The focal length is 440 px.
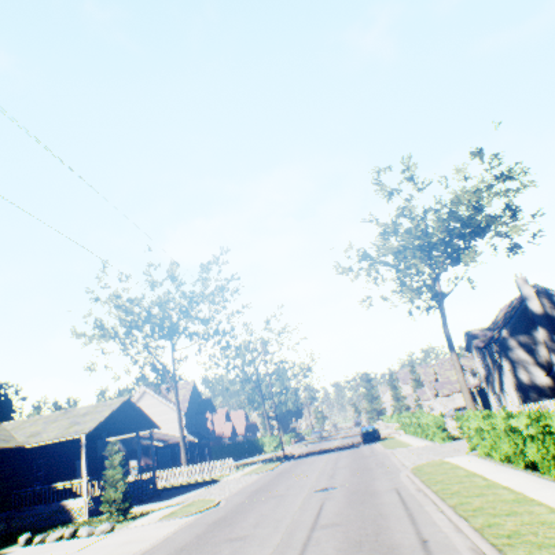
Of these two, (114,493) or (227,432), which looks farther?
(227,432)

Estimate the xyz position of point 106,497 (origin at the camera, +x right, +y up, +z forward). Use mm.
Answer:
(-8549, -10769, 21747)

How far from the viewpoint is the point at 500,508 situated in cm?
1172

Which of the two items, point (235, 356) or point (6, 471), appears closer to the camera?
point (6, 471)

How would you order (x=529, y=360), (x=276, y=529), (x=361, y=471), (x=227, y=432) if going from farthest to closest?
(x=227, y=432)
(x=529, y=360)
(x=361, y=471)
(x=276, y=529)

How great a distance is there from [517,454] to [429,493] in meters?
4.58

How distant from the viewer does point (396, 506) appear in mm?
14651

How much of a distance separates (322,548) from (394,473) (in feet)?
38.6

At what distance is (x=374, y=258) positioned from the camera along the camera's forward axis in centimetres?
4767

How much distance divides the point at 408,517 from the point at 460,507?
1.37 meters

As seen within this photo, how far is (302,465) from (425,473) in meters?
17.5

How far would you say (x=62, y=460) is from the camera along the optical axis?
31297 millimetres

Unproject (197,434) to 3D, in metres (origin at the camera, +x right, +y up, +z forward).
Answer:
(-11.11, -20.66, 59.42)

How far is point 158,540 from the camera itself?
50.1ft

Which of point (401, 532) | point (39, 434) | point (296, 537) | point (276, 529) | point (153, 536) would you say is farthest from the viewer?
point (39, 434)

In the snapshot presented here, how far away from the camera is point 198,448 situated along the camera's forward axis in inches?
2383

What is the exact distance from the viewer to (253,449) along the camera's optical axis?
2643 inches

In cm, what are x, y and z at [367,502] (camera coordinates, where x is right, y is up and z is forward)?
(287, -751, 1607)

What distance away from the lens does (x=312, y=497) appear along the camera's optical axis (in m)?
18.8

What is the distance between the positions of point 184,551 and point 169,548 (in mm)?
997

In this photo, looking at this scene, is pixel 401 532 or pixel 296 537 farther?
pixel 296 537

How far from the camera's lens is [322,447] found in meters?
55.9

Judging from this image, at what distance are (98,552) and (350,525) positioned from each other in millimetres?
8346
